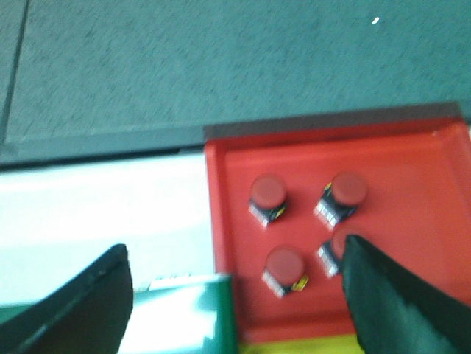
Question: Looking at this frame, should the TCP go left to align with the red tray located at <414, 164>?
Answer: No.

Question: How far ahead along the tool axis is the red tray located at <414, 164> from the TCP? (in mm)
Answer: 343

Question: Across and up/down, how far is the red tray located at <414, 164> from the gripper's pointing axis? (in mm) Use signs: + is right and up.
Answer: (226, -88)

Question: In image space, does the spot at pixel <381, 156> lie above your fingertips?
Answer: Yes.

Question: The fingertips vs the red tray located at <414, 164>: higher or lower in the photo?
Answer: Lower.

